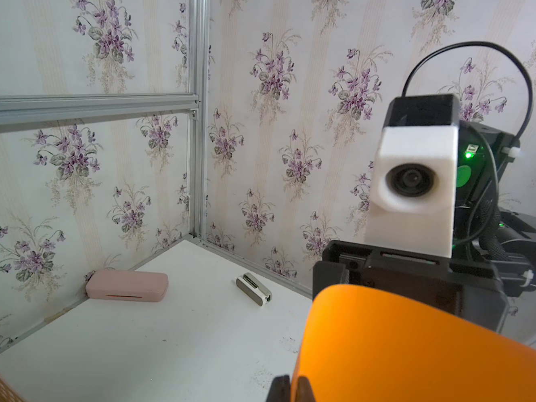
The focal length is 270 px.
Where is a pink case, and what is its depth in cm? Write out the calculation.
Position in the image: (111, 284)
Edges: (126, 300), (127, 271)
Span in pixels = √((127 - 126)² + (300 - 271)²) = 29 px
Physical span ≈ 6.8 cm
Depth = focal length × physical span / span in pixels = 270 × 6.8 / 29 = 63.3 cm
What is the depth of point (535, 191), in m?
0.558
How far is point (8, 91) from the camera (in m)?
0.422
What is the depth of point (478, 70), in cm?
52.7
